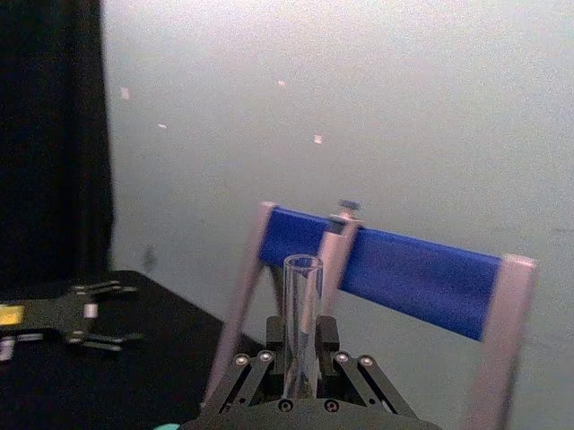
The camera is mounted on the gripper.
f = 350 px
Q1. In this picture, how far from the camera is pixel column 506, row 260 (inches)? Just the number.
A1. 10.8

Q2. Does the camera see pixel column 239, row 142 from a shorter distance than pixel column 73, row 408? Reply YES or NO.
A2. NO

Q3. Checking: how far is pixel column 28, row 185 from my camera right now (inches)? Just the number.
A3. 34.0

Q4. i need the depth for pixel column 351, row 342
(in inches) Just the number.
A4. 20.0

